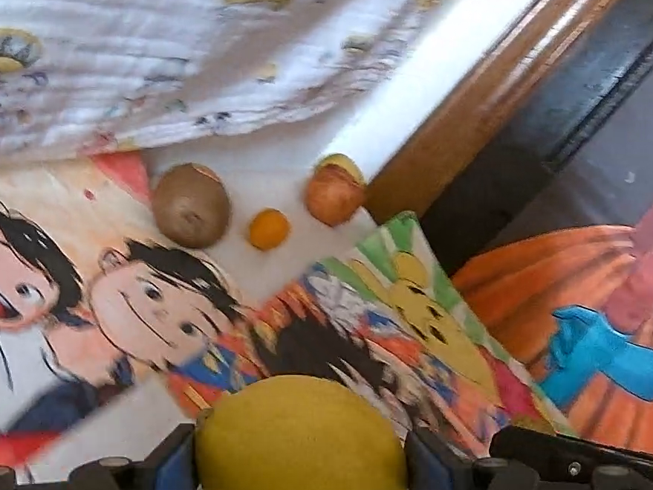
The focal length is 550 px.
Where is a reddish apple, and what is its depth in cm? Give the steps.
Pixel: (334, 194)
Opposite edges: (313, 169), (356, 212)
Size in pixels = sqrt((356 - 313)^2 + (212 - 169)^2) = 61 px
Physical size: about 6.3 cm
Distance from the camera = focal length * physical size / size in pixels = 550 * 6.3 / 61 = 56.8 cm
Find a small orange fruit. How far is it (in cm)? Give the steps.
Pixel: (270, 229)
Opposite edges: (251, 246), (283, 214)
Size in pixels = sqrt((283 - 251)^2 + (246 - 214)^2) = 45 px
Physical size: about 3.5 cm
Distance from the camera = focal length * physical size / size in pixels = 550 * 3.5 / 45 = 42.8 cm
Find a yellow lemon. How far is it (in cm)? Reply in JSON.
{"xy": [303, 469], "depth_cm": 12.2}
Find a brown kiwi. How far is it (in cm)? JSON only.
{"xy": [192, 214], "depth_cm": 32.4}
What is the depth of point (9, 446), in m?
0.170
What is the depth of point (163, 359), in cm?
26.3
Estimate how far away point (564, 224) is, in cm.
80.1
